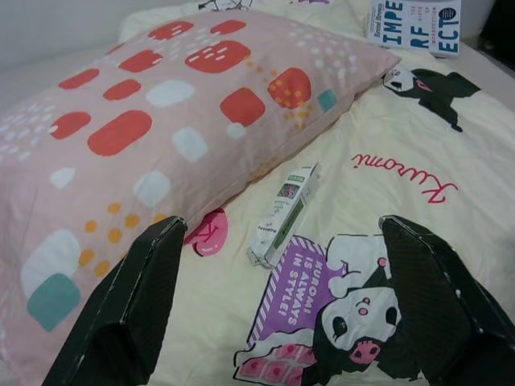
Operator: Toward the pillow located at (163, 128), does the small white packet need to move up or down in the image?
Robot: up
Operator: In this wrist photo, which way must the pillow located at (163, 128) be shifted sideways to sit at the horizontal centre?
Robot: right
Operator: Relative to the pillow located at (163, 128), is the small white packet on the left or the right in the image?
Robot: right
